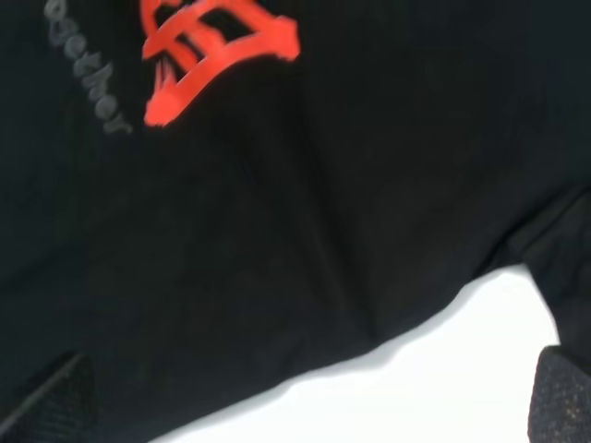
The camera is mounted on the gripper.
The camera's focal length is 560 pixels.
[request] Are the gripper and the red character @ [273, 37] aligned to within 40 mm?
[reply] No.
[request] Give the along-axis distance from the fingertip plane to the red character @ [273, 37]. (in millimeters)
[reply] 114 mm.
